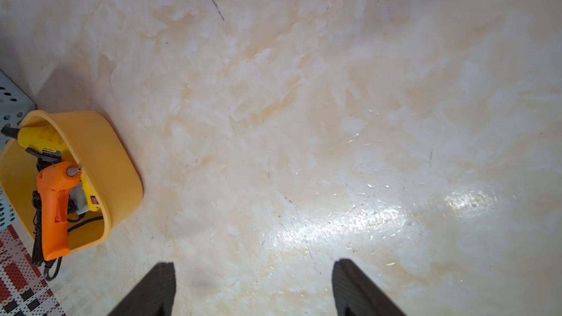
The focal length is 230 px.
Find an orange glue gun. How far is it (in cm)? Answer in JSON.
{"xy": [59, 177], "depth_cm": 27.5}
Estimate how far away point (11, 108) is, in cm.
34.7
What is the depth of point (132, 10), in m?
0.250
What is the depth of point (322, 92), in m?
0.193
